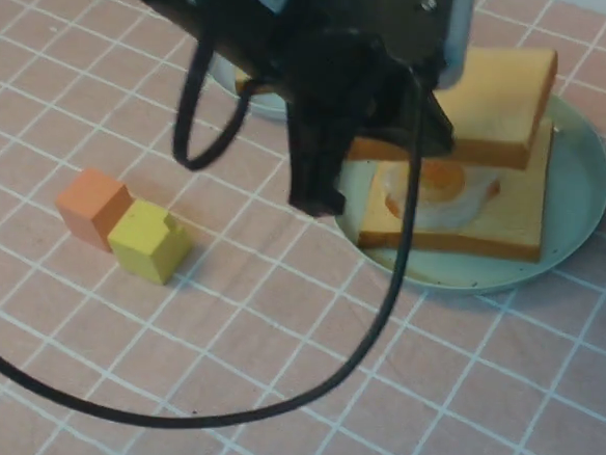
Relative to the camera, the mint-green plate at (x=580, y=187) sits at a depth of 618 mm.
Relative to the camera, the fried egg at (x=438, y=187) sits at a depth of 601 mm.
Relative to the camera, the spot at (x=126, y=406) sits at a depth of 569 mm.
Relative to the camera, the spot at (x=469, y=151) sits at a depth of 543 mm.
Relative to the camera, the spot at (x=93, y=443) sits at a depth of 557 mm.
Relative to the camera, the spot at (x=169, y=205) sits at a depth of 664 mm.
Judging by eye, the spot at (x=271, y=19) is 383 mm from the camera.
As for the spot at (x=276, y=348) and the spot at (x=202, y=142), the farther away is the spot at (x=202, y=142).
